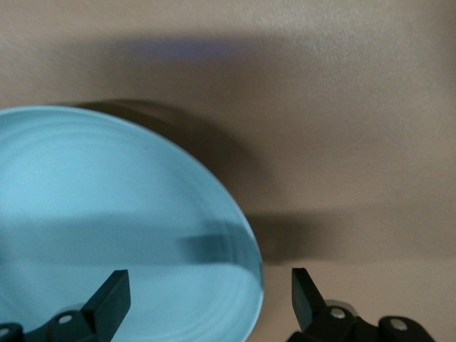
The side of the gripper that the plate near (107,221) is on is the left.
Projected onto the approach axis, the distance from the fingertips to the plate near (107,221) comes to 0.6 centimeters.
